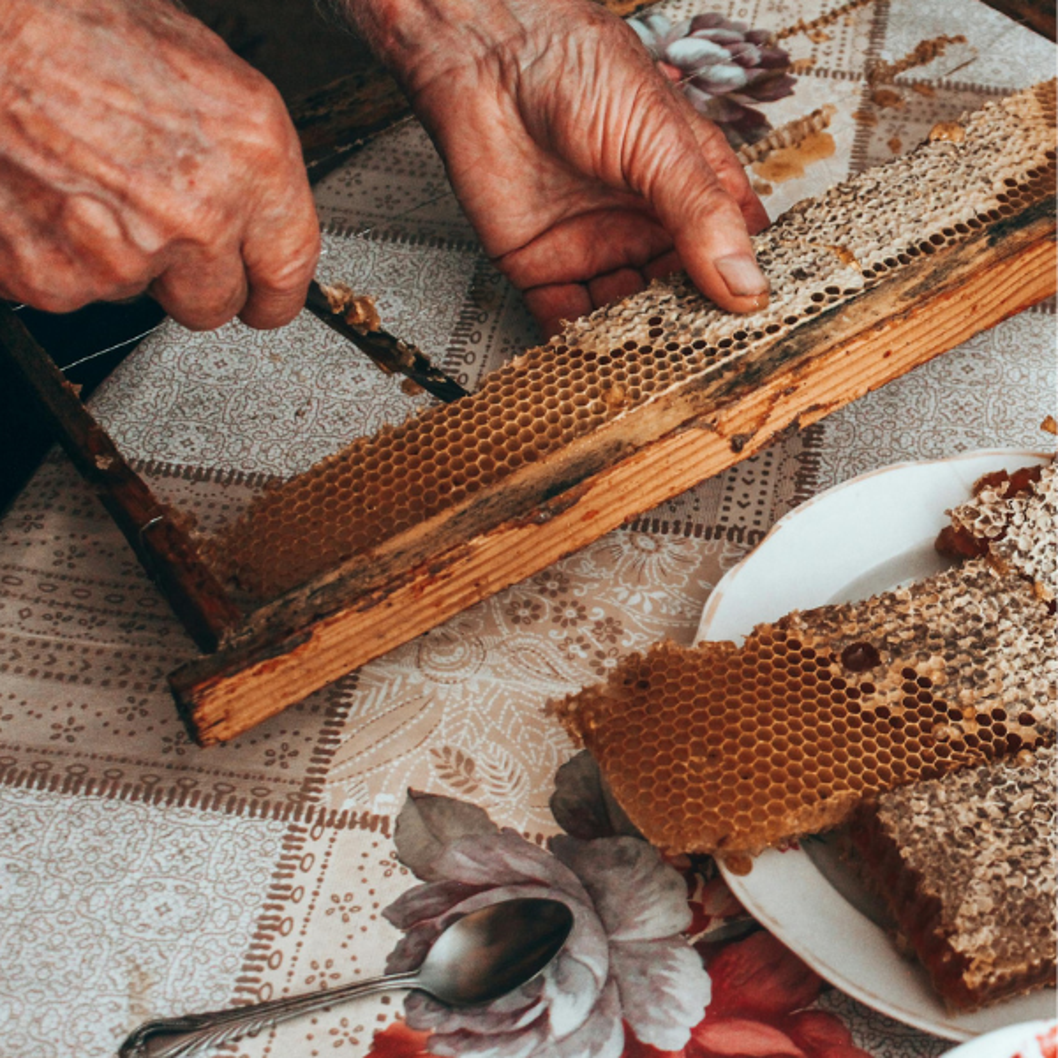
Taking its longest dimension, the spoon bowl at (494, 951) measures about fifty-two millimetres.
The breadth of the dark stained wood at (616, 473) is about twenty-seven millimetres.
From the lens, the honeycomb at (640, 351) is about five hundred seventy-seven millimetres away.
The distance between the lens and the plate rim at (849, 908) is four hundred ninety-six millimetres.
